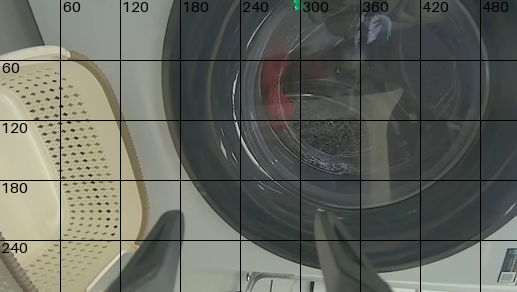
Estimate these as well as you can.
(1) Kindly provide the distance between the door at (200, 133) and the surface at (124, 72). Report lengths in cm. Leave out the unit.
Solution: 12.7
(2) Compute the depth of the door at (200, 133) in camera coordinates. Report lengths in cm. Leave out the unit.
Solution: 41.5
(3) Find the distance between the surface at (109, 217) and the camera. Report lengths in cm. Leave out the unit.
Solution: 45.6
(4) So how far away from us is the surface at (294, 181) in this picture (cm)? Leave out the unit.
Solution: 45.8
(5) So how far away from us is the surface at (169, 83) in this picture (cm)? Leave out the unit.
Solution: 38.4
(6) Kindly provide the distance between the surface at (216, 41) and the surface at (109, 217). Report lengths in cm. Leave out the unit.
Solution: 28.2
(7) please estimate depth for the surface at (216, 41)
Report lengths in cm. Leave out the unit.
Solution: 38.6
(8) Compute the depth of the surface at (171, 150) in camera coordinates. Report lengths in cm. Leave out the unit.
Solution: 46.0
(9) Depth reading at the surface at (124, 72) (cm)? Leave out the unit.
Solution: 42.9
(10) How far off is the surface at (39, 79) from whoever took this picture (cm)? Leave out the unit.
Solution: 38.4
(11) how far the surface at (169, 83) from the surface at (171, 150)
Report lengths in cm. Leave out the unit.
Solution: 11.1
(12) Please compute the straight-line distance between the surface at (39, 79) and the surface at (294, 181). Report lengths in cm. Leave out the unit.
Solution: 33.8
